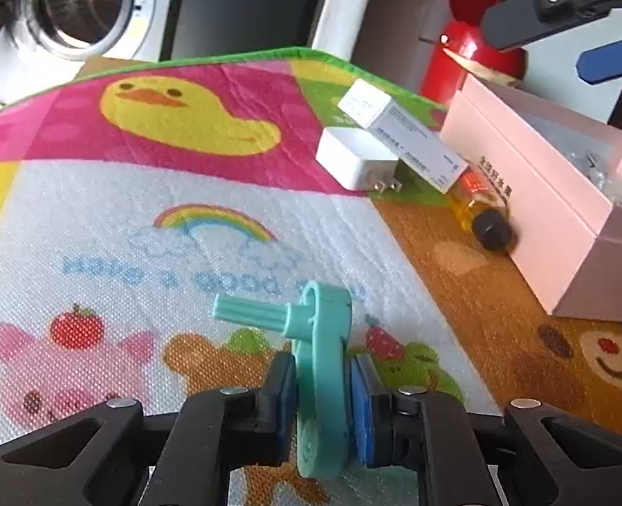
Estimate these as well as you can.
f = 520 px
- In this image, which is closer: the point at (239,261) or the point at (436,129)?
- The point at (239,261)
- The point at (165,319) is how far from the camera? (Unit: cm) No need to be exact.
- 18 cm
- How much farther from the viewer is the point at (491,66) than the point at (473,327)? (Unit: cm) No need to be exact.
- 96 cm
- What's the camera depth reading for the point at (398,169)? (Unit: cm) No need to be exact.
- 35 cm
